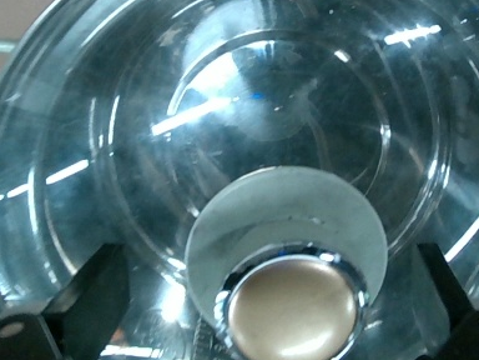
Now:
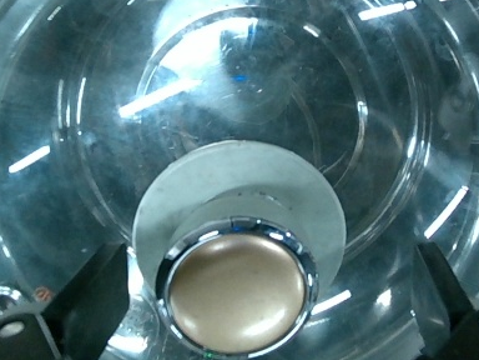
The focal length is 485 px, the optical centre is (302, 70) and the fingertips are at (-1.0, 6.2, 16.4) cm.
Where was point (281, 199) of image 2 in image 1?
[328, 222]
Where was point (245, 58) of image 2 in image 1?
[270, 79]
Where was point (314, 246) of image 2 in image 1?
[363, 269]
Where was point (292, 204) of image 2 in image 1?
[339, 227]
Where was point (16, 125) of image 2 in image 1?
[59, 139]
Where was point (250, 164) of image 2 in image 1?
[300, 189]
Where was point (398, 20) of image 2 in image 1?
[422, 44]
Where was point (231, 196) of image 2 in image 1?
[282, 220]
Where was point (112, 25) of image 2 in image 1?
[146, 47]
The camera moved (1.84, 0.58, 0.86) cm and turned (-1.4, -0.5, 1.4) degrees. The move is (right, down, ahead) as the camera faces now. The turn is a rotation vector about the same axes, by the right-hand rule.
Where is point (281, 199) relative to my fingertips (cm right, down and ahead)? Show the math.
Same point in image 1: (328, 222)
Lens distortion: small
With the camera's turn undone = (328, 222) rotated by (1.4, 0.5, -1.4) degrees = (336, 208)
Parallax in x = 336 - 281 = 55 px
Pixels from centre = 336 - 302 = 34 px
Depth = (focal length * move right - pixels from centre * move ahead) / parallax = (485 * 1.84 - 34 * 0.86) / 55 = (892.4 - 29.24) / 55 = 863.16 / 55 = 15.7 cm
Right of the camera = (x - centre x) * depth / focal length = (281 - 302) * 15.7 / 485 = -0.7 cm
Down from the camera = (y - centre y) * depth / focal length = (199 - 70) * 15.7 / 485 = 4.2 cm
From the fingertips = (right, down, depth) - fingertips = (-0.7, 4.2, 15.7) - (-1.0, 6.2, 16.4) = (0.3, -2.0, -0.7) cm
Would closing now pinch that exact spot? no
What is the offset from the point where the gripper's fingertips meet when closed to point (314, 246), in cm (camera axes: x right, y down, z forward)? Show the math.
Same point in image 1: (363, 269)
Lens distortion: small
With the camera's turn undone = (363, 269) rotated by (1.4, 0.5, -1.4) degrees = (371, 254)
Parallax in x = 371 - 314 = 57 px
Pixels from centre = 371 - 302 = 69 px
Depth = (focal length * move right - pixels from centre * move ahead) / parallax = (485 * 1.84 - 69 * 0.86) / 57 = (892.4 - 59.34) / 57 = 833.06 / 57 = 14.6 cm
Right of the camera = (x - centre x) * depth / focal length = (314 - 302) * 14.6 / 485 = 0.4 cm
Down from the camera = (y - centre y) * depth / focal length = (246 - 70) * 14.6 / 485 = 5.3 cm
From the fingertips = (right, down, depth) - fingertips = (0.4, 5.3, 14.6) - (-1.0, 6.2, 16.4) = (1.4, -0.9, -1.8) cm
Would closing now pinch that exact spot? maybe
